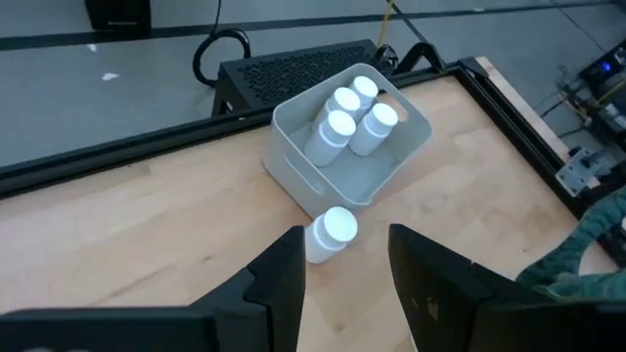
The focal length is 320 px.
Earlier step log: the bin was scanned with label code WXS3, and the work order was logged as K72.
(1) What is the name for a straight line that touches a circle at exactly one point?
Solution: A straight line that touches a circle at exactly one point is called a tangent.
(2) What distance separates the spot at (91, 316) from the camera? Round it. Don't use digits.
Solution: three centimetres
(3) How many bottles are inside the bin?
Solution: Four bottles
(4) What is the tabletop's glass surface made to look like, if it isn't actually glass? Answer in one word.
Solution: Wood
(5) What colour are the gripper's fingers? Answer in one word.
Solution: Black
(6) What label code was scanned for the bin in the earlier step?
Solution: WXS3
